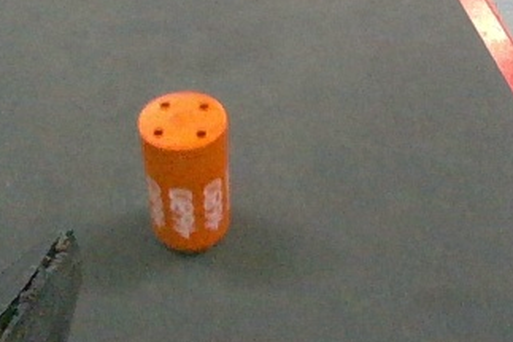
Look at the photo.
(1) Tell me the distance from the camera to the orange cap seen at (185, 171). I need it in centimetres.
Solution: roughly 30.9 cm
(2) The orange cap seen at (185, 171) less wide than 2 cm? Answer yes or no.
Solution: no
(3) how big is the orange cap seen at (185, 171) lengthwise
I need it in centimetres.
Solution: roughly 8.7 cm
